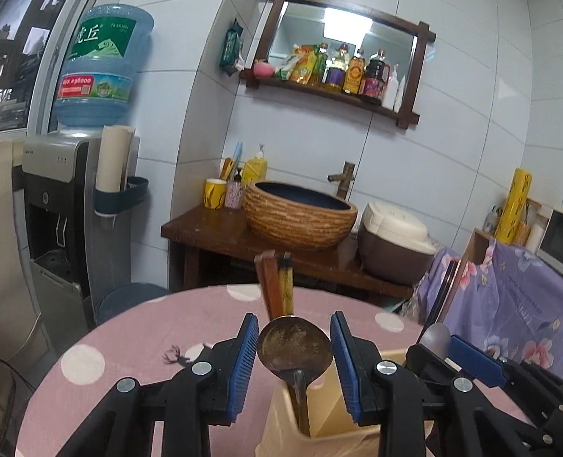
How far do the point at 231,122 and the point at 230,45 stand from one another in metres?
0.391

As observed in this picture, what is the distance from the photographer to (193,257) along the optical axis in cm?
76.9

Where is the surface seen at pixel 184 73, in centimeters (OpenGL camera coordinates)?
(-29.8, 47.7, -65.3)

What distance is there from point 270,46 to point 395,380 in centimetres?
122.4

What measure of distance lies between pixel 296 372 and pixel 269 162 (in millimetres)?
1056

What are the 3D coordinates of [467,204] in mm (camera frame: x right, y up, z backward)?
(908, 139, -1036)

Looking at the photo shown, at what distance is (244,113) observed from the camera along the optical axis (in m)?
1.052

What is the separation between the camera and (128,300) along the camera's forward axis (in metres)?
0.731

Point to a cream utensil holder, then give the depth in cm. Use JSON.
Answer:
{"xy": [315, 447], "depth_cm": 11.0}

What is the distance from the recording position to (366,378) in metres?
0.067

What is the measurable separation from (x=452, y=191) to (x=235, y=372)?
128.1 cm

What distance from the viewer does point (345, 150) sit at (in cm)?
105.1

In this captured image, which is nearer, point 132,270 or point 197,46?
point 197,46

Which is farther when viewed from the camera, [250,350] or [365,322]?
[365,322]

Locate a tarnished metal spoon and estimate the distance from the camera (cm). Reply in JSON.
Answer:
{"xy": [294, 346], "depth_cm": 10.8}

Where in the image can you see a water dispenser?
[78, 206]

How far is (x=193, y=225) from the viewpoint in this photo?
2.567ft

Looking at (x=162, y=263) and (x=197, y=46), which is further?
(x=162, y=263)

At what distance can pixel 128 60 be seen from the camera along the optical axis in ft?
1.739

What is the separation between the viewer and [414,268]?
26.05 inches
